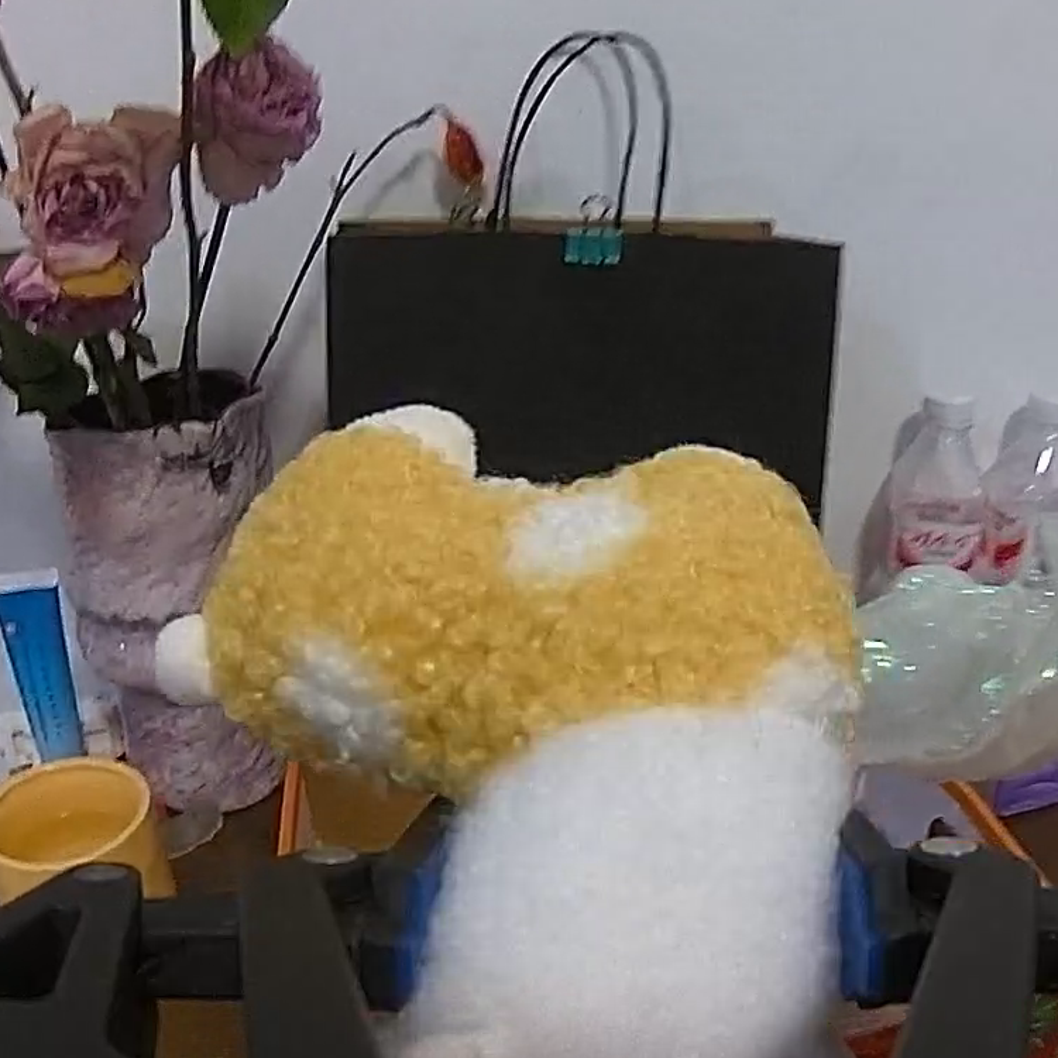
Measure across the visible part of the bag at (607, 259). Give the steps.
Actual size ≈ 24.4 cm
Opposite edges: (342, 225), (837, 290)
Apparent size = √((837 − 342)² + (290 − 225)²) = 499 px
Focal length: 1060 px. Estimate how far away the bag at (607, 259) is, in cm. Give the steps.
Depth = focal length × actual size ÷ apparent size = 1060 × 24.4 ÷ 499 = 51.8 cm
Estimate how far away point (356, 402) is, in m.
0.50
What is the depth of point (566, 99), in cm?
56.5
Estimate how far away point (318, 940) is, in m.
0.08
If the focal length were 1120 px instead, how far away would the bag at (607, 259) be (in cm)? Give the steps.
Depth = focal length × actual size ÷ apparent size = 1120 × 24.4 ÷ 499 = 54.8 cm
